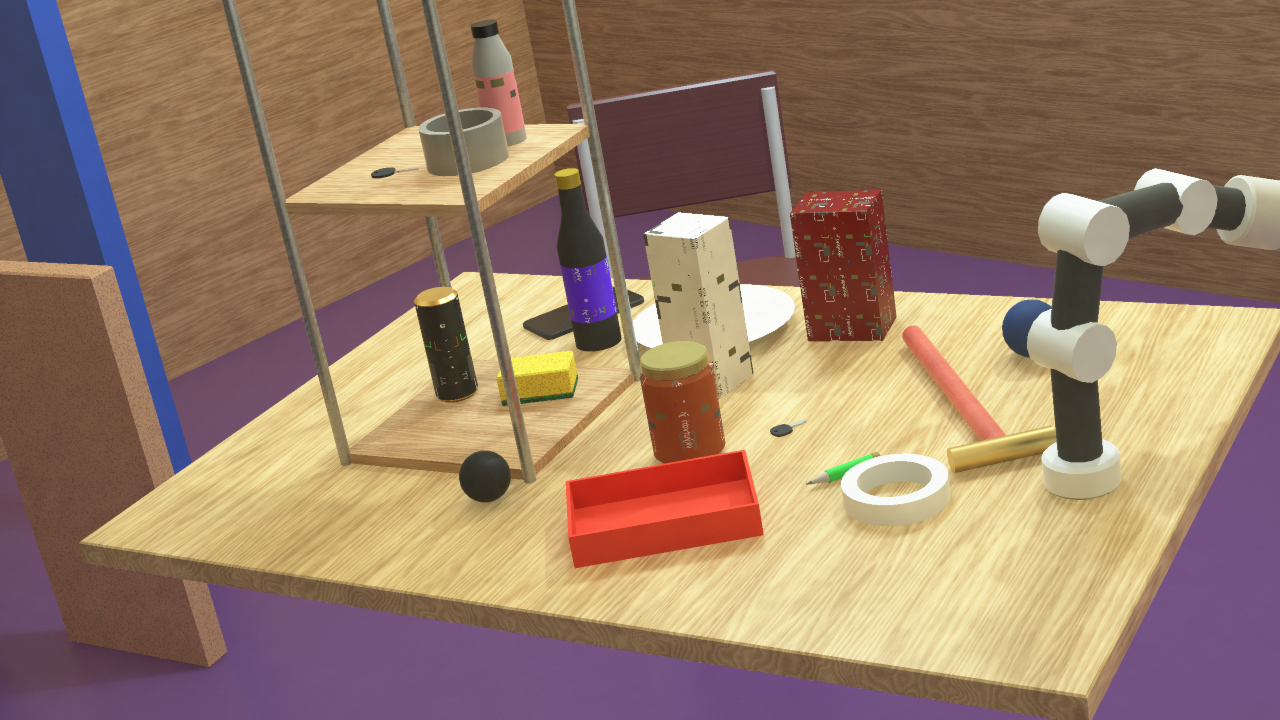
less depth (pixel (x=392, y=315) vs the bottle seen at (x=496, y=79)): The bottle seen at (x=496, y=79)
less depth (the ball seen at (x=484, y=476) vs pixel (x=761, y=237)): The ball seen at (x=484, y=476)
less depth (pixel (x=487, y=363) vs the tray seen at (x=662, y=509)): The tray seen at (x=662, y=509)
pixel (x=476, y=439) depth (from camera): 217 centimeters
